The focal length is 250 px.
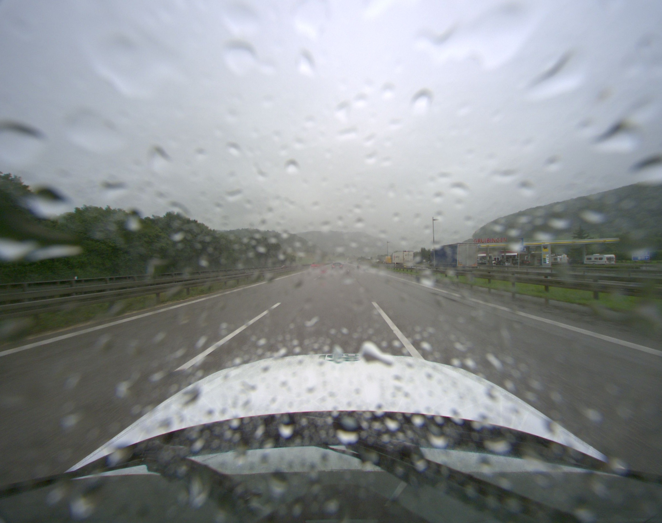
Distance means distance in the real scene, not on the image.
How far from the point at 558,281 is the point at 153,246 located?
48.9 metres

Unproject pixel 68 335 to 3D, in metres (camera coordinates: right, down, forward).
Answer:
(-5.85, 1.63, 5.42)

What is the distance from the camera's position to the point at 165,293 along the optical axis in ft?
35.9

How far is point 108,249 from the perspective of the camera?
32.0 m

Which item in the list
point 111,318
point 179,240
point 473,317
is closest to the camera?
point 473,317

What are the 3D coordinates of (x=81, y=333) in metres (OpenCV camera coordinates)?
(-5.79, 1.66, 5.65)

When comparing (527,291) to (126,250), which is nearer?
(527,291)

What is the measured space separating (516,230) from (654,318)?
1363 centimetres

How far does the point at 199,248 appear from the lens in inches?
2063

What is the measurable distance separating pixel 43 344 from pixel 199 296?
6.96 meters

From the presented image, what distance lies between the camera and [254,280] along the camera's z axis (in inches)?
826

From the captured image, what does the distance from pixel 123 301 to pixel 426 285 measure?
14363 mm

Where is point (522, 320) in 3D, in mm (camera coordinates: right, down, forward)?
(4663, 1485, 6188)

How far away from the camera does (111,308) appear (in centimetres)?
823

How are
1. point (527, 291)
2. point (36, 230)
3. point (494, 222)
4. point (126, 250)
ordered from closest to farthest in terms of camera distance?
point (527, 291), point (494, 222), point (36, 230), point (126, 250)

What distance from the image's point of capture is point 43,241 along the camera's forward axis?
25.5 m

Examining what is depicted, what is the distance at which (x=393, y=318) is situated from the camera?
21.8 ft

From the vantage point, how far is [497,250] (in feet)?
62.5

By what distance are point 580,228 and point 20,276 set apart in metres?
121

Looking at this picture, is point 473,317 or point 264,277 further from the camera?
point 264,277

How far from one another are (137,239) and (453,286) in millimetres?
46747

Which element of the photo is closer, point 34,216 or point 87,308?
point 87,308

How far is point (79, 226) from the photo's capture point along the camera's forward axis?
31919 mm
